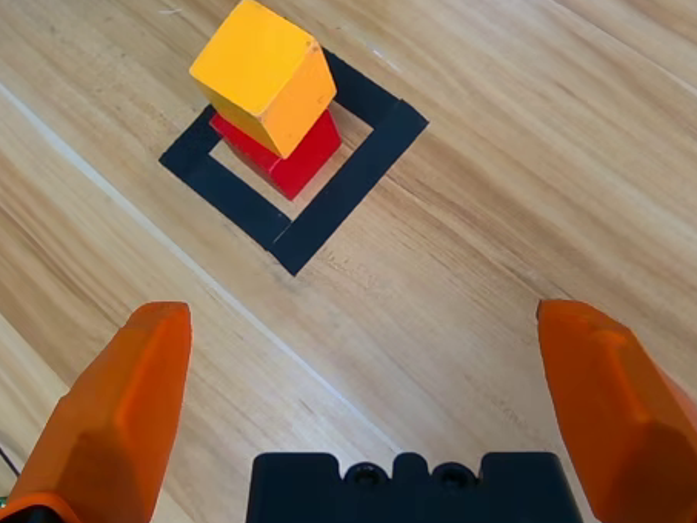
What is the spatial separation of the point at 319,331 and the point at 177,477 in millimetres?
99

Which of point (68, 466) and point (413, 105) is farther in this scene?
point (413, 105)

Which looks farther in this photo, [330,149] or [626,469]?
[330,149]

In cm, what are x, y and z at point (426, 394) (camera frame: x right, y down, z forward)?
(3.6, 6.1, 27.5)

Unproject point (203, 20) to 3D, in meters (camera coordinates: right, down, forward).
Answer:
(-0.081, -0.135, 0.342)

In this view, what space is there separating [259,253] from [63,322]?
0.112 metres

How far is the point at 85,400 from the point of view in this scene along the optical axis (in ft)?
0.330

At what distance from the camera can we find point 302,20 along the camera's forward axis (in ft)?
1.086

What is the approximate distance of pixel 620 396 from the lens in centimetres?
10.6

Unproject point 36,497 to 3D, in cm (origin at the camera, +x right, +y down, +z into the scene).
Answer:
(-4.4, 3.3, 8.2)

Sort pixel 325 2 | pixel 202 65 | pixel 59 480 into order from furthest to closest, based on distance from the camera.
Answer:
pixel 325 2, pixel 202 65, pixel 59 480

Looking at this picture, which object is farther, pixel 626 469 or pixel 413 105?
pixel 413 105

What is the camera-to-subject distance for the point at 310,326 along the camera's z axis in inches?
11.48

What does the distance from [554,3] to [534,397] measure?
0.642 feet

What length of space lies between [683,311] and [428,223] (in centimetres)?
12.0

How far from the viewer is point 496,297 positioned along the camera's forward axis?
0.919 ft

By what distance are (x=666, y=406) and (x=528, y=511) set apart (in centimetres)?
4.2

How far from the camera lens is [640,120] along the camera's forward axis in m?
0.287

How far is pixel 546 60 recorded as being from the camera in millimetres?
302

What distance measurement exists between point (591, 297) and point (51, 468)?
242 mm

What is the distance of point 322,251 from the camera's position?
0.982 ft

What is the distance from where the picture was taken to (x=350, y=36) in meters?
0.324

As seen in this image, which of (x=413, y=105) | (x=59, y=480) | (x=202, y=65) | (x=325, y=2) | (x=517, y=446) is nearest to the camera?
(x=59, y=480)
